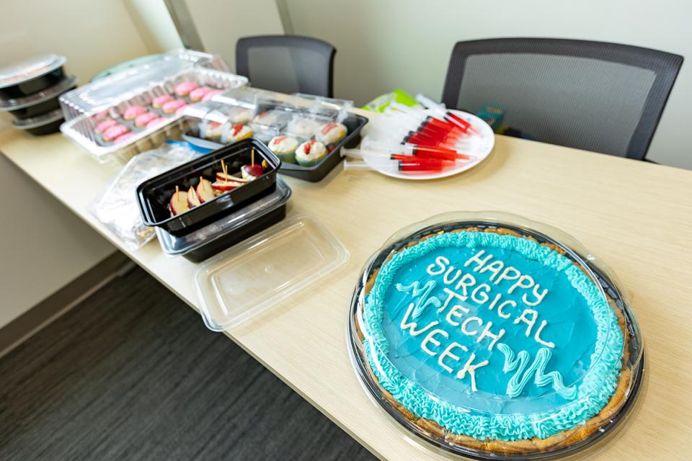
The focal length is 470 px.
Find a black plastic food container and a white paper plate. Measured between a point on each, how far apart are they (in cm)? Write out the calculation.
Black plastic food container: pixel (296, 168), depth: about 71.3 cm
White paper plate: pixel (473, 149), depth: about 71.8 cm
Gap across the image: about 27.3 cm
Depth gap = 71.8 - 71.3 = 0.5 cm
Distance = sqrt(gap across the image^2 + depth gap^2) = sqrt(27.3^2 + 0.5^2) = 27.3 cm
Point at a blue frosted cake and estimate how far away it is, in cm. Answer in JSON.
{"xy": [494, 342], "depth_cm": 48.0}
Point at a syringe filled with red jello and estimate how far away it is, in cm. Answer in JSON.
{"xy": [396, 162], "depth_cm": 71.5}
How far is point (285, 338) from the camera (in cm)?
54.0
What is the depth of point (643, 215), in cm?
58.4
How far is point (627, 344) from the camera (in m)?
0.459
